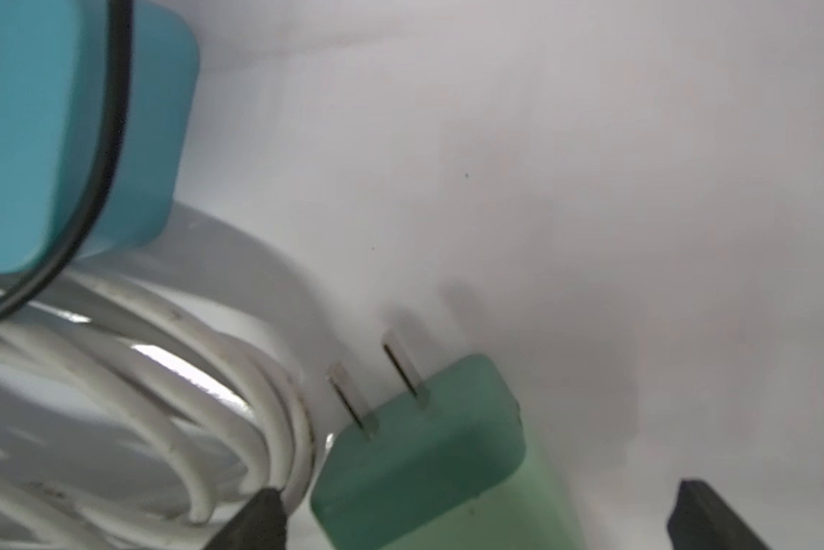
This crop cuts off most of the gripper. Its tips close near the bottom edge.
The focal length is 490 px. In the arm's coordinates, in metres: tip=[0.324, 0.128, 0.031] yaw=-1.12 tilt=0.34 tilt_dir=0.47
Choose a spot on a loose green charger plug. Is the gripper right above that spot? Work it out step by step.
Loose green charger plug: at (451, 523)
Where the gripper would land: (470, 524)
Error right in the image ≈ -0.003 m
Error up in the image ≈ 0.008 m
Image right, in the arm's axes = (cos(yaw), sin(yaw)) = (cos(-1.12), sin(-1.12)) = (0.436, -0.900)
Image up, in the arm's axes = (-sin(yaw), cos(yaw)) = (0.900, 0.436)
Move = error right * image right + error up * image up = -0.003 * (0.436, -0.900) + 0.008 * (0.900, 0.436) = (0.006, 0.006) m
Goal = tip + move = (0.324, 0.128) + (0.006, 0.006) = (0.330, 0.134) m
Length of the move = sqrt(0.006^2 + 0.006^2) = 0.008 m
Lined up (within 0.02 m)? 0.008 < 0.02, so yes
